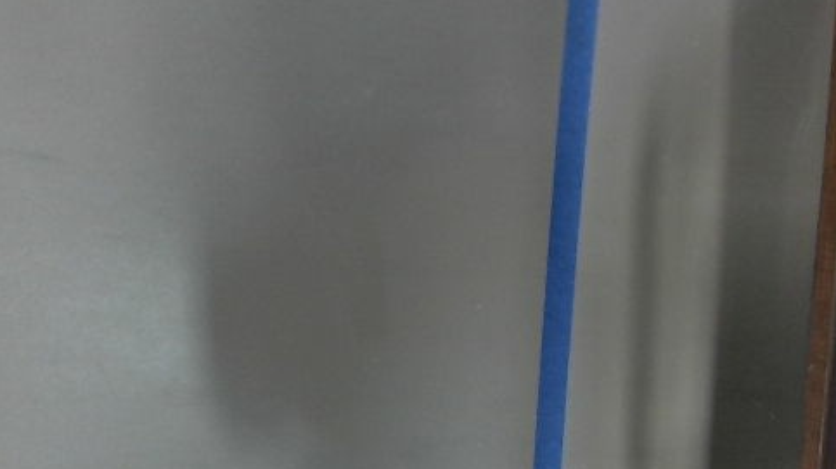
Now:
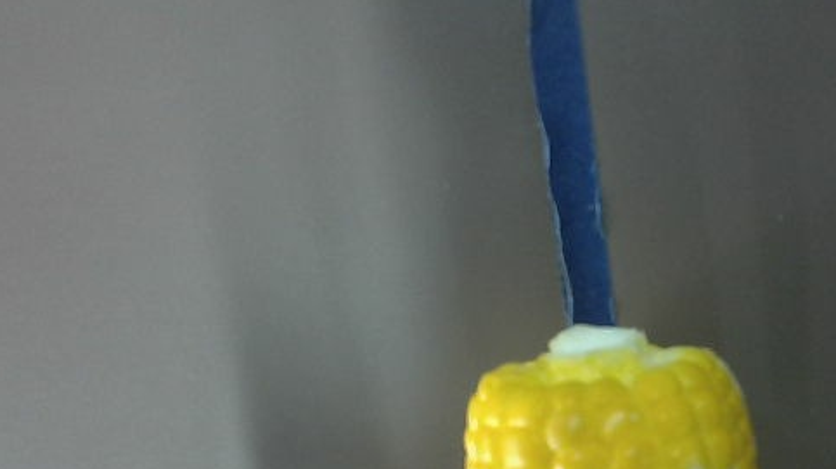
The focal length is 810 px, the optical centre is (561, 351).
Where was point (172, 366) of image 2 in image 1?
out of view
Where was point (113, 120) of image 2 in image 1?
out of view
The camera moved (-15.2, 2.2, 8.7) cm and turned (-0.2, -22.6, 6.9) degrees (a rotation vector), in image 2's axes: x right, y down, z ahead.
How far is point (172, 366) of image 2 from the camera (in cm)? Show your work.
In image 1: out of view, so can't triangulate
Depth by eye ≈ 18.5 cm
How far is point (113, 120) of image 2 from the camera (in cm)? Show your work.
In image 1: out of view, so can't triangulate
Depth by eye ≈ 17.5 cm
